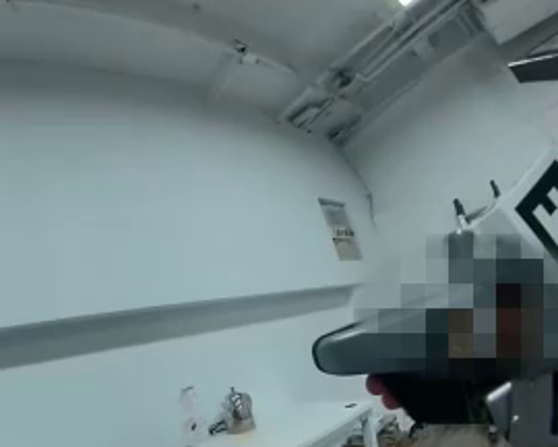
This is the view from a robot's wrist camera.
Weighing point <197, 145> against point <131, 172> for camera distance, the nearer is point <131, 172>.
The camera depth at point <397, 199> is three hundred forty centimetres.
From point <397, 199> to point <69, 158> it is two hundred ninety-seven centimetres.
From point <284, 375> to point <348, 90> it is two hundred fifty-seven centimetres.
Point <69, 158> sits deeper in the scene than point <354, 346>, by one hundred twenty-two centimetres.
Going straight from point <197, 145> to point <354, 346> covers two hundred nine centimetres.
